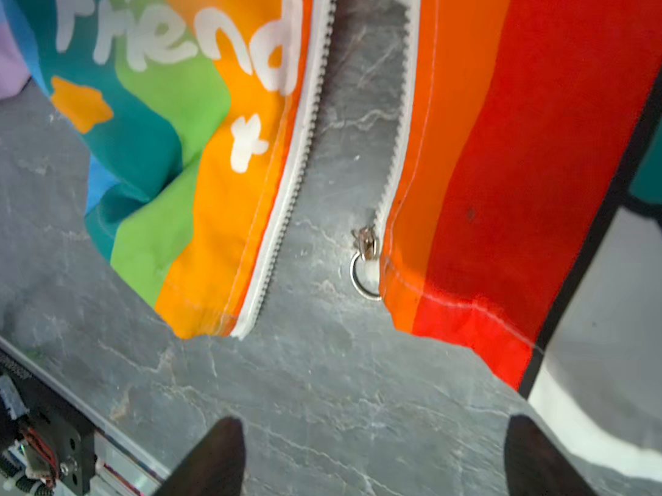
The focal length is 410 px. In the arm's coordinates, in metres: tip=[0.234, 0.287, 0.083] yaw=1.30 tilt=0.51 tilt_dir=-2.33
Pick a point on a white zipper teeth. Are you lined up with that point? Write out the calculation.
White zipper teeth: pixel (264, 283)
Where the gripper would land: (431, 338)
Offset right in the image ≈ -0.088 m
Offset up in the image ≈ -0.008 m (measured in the arm's xy plane; from this camera angle, the point appears above the landing spot)
Image right, in the arm's axes = (cos(yaw), sin(yaw)) = (cos(1.30), sin(1.30)) = (0.267, 0.964)
Image up, in the arm's axes = (-sin(yaw), cos(yaw)) = (-0.964, 0.267)
Move = offset right × image right + offset up × image up = -0.088 × (0.267, 0.964) + (-0.008) × (-0.964, 0.267) = (-0.016, -0.087) m
Target = tip + move = (0.234, 0.287) + (-0.016, -0.087) = (0.218, 0.200) m
Distance to move = √((-0.016)² + (-0.087)²) = 0.088 m
Lined up (within 0.02 m)? 0.088 ≥ 0.02, so no
